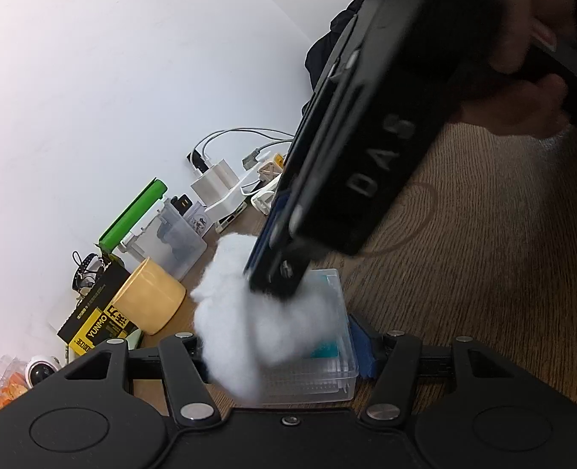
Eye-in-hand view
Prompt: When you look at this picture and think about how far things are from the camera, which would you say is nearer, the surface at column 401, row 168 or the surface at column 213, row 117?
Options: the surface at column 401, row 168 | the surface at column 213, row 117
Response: the surface at column 401, row 168

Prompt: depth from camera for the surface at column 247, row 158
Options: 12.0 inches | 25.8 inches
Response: 25.8 inches

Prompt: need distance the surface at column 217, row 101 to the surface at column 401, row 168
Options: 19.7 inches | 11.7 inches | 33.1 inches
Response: 33.1 inches

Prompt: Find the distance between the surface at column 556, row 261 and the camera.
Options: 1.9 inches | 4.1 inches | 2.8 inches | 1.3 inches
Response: 4.1 inches

